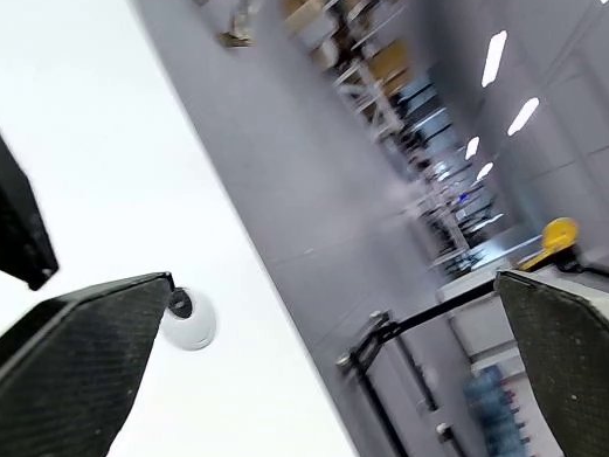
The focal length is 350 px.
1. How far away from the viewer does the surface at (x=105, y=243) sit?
Roughly 272 mm.
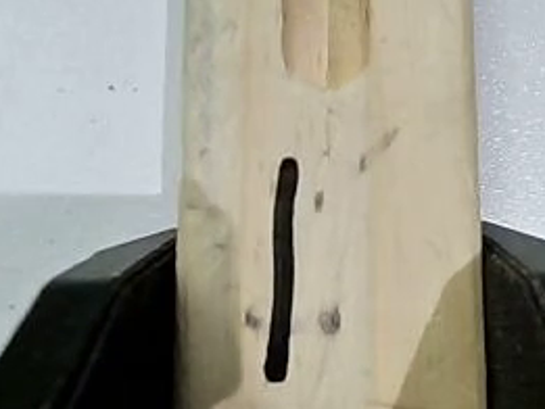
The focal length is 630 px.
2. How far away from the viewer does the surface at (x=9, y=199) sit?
Roughly 115 mm.
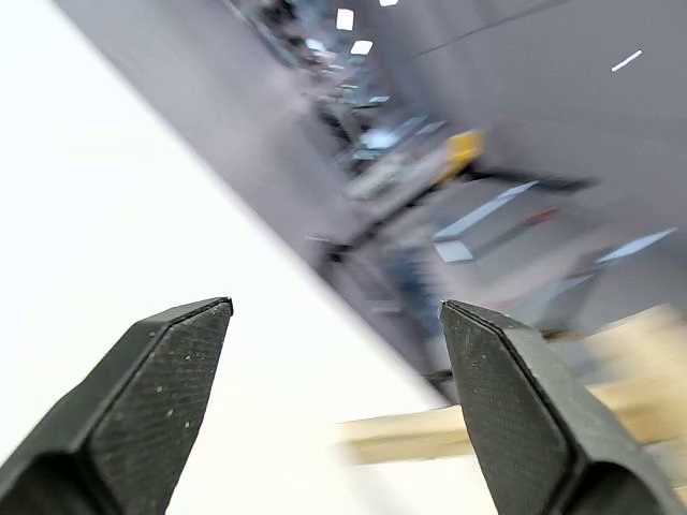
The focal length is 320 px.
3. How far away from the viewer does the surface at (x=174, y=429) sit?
Roughly 72 mm.
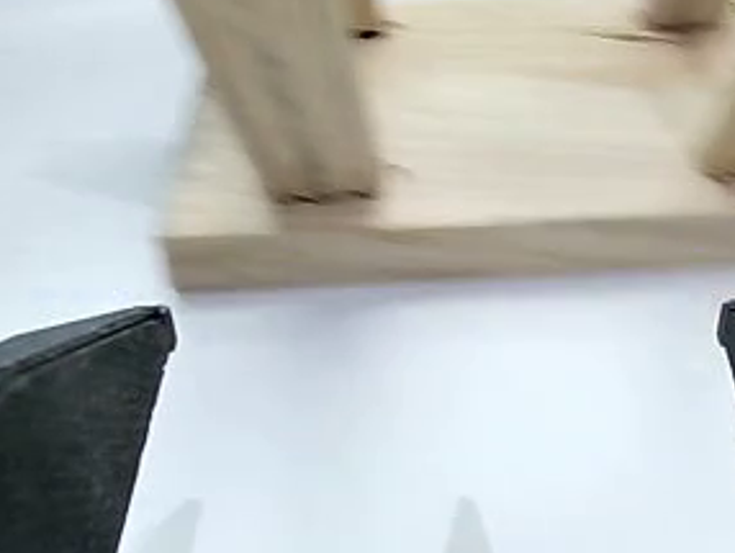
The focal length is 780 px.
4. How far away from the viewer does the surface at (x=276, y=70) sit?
Roughly 202 mm.
